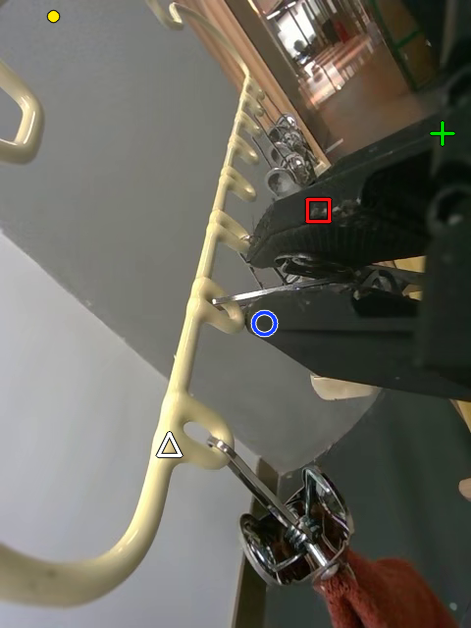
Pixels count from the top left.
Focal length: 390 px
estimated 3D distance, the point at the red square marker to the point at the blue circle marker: 0.9 inches
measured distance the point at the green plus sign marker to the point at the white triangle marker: 2.8 inches
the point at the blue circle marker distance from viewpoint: 3.0 inches
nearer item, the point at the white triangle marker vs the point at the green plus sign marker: The point at the green plus sign marker
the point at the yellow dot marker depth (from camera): 25.6 inches
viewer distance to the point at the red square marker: 2.7 inches
